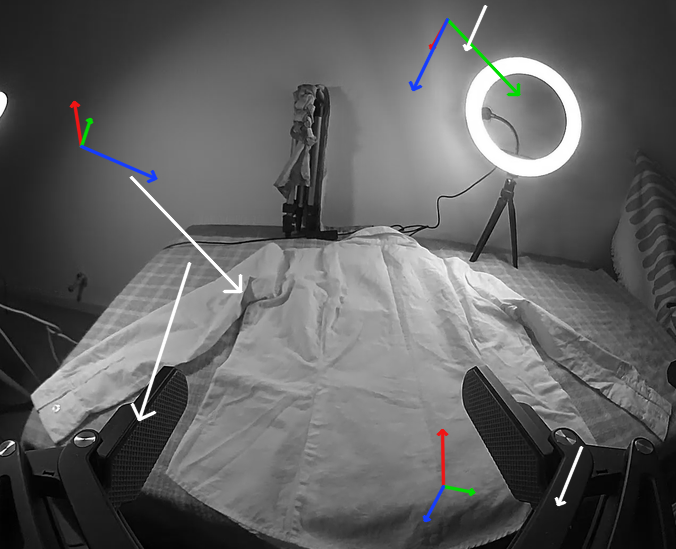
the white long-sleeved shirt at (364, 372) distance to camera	37 centimeters
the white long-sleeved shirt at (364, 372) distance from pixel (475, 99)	57 centimeters
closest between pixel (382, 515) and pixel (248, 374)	pixel (382, 515)
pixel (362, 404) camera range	33 centimeters
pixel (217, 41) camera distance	55 centimeters
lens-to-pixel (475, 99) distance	56 centimeters
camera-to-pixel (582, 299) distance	60 centimeters
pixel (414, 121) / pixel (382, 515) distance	71 centimeters
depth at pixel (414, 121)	66 centimeters
